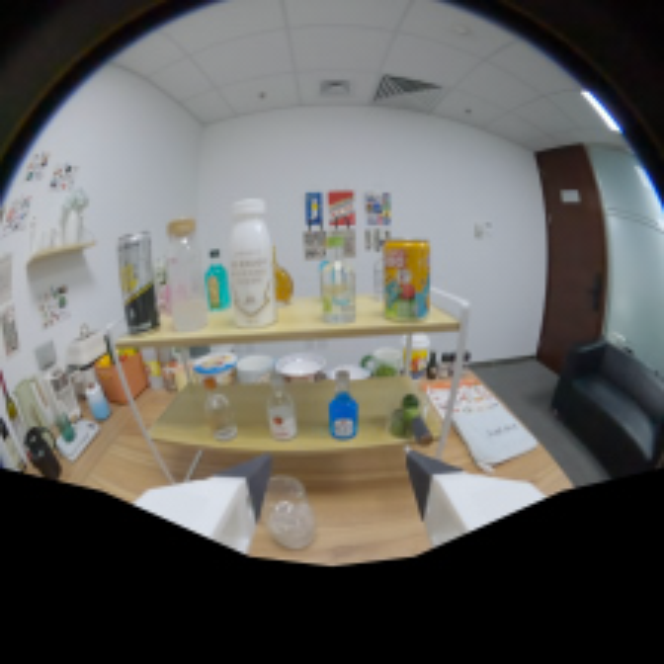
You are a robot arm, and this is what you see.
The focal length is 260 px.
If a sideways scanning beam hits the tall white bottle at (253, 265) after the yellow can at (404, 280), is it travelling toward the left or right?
left
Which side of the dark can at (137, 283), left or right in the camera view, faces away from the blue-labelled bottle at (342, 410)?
left
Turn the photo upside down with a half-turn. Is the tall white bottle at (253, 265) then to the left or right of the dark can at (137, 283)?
left
